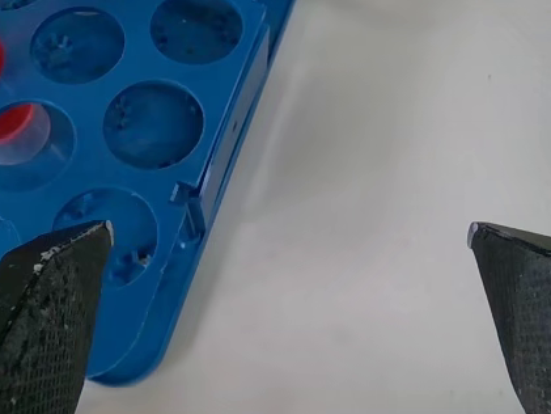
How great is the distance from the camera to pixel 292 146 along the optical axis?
0.644ft

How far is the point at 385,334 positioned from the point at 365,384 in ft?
0.057

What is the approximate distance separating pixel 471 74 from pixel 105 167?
0.151 meters

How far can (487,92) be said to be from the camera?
0.208 metres

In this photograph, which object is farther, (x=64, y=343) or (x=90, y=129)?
(x=90, y=129)

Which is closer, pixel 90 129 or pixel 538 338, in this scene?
pixel 538 338

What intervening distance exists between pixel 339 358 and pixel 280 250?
0.134 feet

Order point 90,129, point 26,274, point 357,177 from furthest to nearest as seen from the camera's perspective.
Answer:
1. point 357,177
2. point 90,129
3. point 26,274

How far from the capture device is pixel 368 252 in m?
0.184

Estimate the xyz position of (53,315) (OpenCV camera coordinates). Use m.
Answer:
(-0.031, 0.015, 0.070)

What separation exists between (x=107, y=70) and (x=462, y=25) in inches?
5.80

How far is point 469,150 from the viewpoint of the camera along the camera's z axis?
0.652 ft

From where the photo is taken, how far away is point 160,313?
0.166 m

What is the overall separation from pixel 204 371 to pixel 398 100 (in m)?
0.125

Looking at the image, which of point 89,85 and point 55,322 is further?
point 89,85

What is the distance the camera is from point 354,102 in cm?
20.4

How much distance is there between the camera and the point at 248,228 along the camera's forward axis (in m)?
0.184

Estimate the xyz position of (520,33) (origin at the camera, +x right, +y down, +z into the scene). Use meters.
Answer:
(0.102, -0.072, 0.219)

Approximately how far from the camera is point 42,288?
0.221 ft

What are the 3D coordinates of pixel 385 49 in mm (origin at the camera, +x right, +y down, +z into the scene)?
(45, -65, 213)

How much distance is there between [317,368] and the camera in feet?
0.555

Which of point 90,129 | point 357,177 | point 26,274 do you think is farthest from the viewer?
point 357,177
